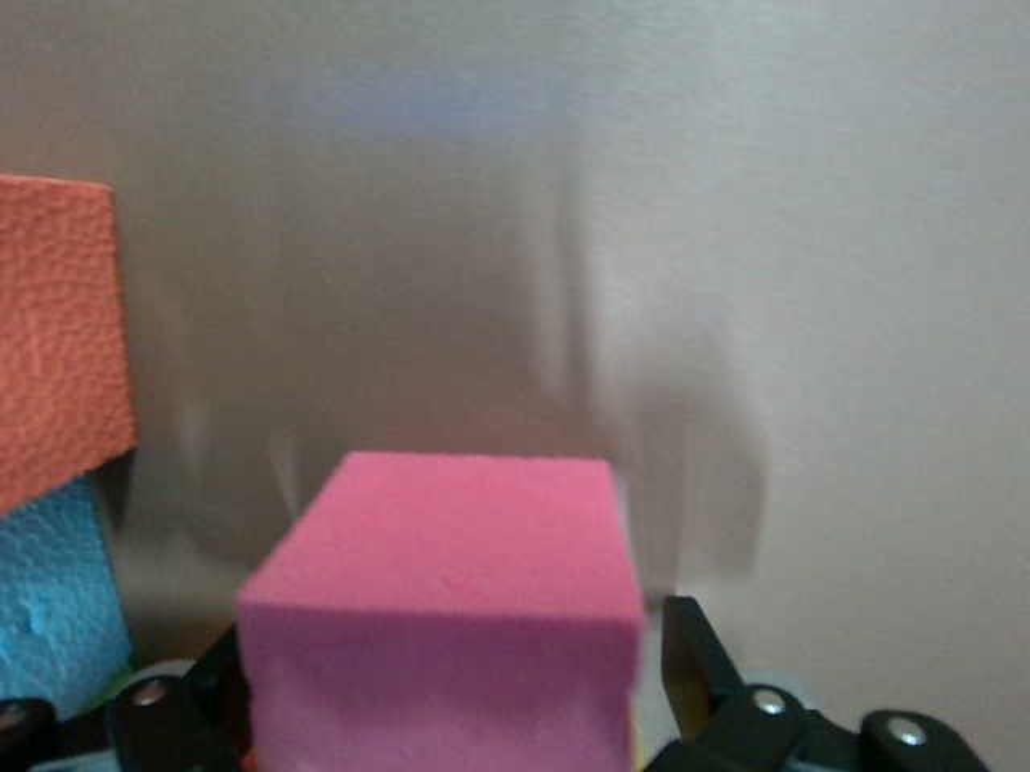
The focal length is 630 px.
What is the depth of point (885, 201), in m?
0.127
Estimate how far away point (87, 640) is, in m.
0.147
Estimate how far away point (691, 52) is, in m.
0.121
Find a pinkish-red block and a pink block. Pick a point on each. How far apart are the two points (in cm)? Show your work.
Pinkish-red block: at (66, 410), depth ≈ 12.4 cm
Pink block: at (444, 618), depth ≈ 9.8 cm
Gap in the image plane ≈ 8.5 cm
Depth gap = 12.4 - 9.8 = 2.6 cm
Total distance = sqrt(gap in the image plane^2 + depth gap^2) = sqrt(8.5^2 + 2.6^2) = 8.9 cm
